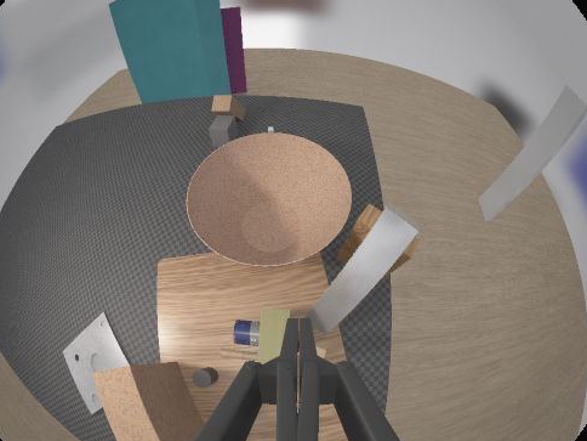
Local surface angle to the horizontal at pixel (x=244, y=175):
58 degrees
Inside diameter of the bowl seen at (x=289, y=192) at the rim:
24.9 cm
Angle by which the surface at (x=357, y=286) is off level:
55 degrees
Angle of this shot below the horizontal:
60 degrees
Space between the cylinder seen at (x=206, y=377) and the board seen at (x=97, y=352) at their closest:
12.6 cm
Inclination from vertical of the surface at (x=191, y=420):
0 degrees
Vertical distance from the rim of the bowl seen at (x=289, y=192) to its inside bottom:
12.3 cm
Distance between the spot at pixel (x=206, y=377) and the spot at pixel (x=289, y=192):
36.6 cm
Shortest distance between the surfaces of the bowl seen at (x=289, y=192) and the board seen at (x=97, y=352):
28.8 cm
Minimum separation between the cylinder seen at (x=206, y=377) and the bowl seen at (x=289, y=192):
17.7 cm
